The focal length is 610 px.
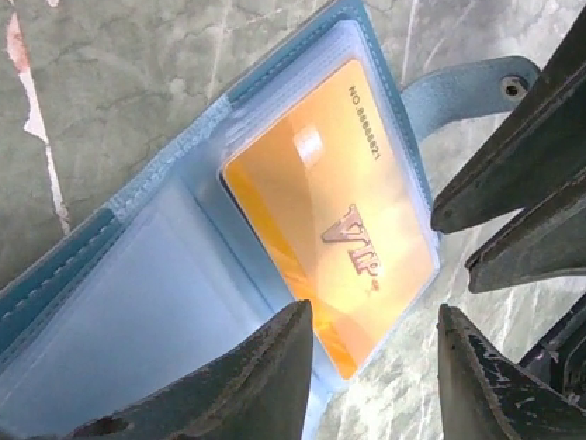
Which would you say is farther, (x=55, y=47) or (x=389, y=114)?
(x=389, y=114)

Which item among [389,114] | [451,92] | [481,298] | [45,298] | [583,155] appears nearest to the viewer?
[45,298]

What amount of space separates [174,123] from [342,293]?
0.070 m

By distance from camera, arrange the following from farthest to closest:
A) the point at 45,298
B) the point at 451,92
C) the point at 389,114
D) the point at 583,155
the point at 451,92, the point at 389,114, the point at 583,155, the point at 45,298

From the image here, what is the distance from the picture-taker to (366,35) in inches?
7.55

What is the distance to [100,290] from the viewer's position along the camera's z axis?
13.4 cm

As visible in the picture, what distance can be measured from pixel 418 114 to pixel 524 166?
0.063 meters

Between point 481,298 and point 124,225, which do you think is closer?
point 124,225

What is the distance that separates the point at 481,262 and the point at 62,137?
0.101 m

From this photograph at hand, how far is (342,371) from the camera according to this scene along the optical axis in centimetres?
19.1

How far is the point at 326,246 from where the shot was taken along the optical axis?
177 millimetres

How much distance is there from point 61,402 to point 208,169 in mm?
59

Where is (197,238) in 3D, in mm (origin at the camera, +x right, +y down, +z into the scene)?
(-22, 4, 150)

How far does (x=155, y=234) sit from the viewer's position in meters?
0.142

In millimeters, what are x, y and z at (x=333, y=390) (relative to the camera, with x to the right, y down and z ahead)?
(14, 57, 200)

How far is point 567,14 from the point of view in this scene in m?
0.306

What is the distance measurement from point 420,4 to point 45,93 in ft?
0.445

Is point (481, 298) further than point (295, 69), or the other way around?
point (481, 298)

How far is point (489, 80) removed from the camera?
21.8 centimetres

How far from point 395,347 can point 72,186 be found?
0.463 feet

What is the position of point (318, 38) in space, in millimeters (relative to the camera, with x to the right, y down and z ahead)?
(8, -52, 178)

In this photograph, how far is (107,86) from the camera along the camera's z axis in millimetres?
140

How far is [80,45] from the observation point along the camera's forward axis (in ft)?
0.445
